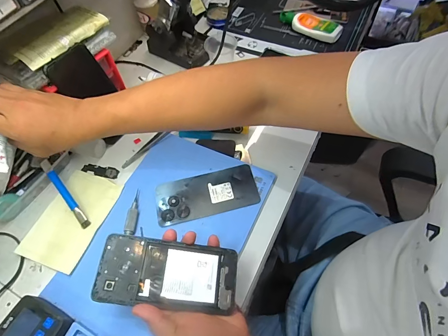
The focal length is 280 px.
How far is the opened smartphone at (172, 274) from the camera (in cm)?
33.9
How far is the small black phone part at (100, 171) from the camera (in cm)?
50.1
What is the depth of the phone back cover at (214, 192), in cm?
45.4
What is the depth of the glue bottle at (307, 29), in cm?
64.4
